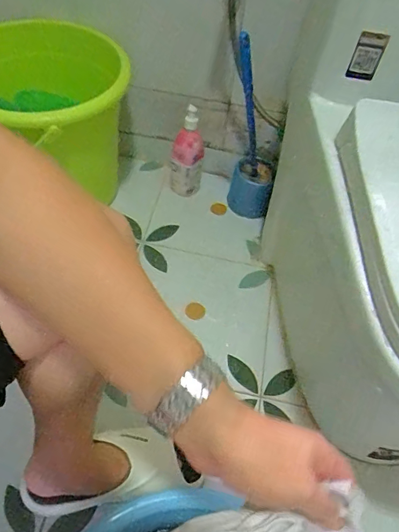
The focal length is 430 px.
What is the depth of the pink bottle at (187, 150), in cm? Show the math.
Opposite edges: (194, 105), (181, 196)
Physical size ≈ 20.8 cm
Size in the image = √((194 - 181)² + (196 - 105)²) = 92 px
Depth = focal length × physical size / size in the image = 430 × 20.8 / 92 = 97.2 cm
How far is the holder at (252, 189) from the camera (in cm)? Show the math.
Opposite edges: (244, 159), (244, 218)
Physical size ≈ 13.6 cm
Size in the image = 218 - 159 = 59 px
Depth = focal length × physical size / size in the image = 430 × 13.6 / 59 = 99.1 cm
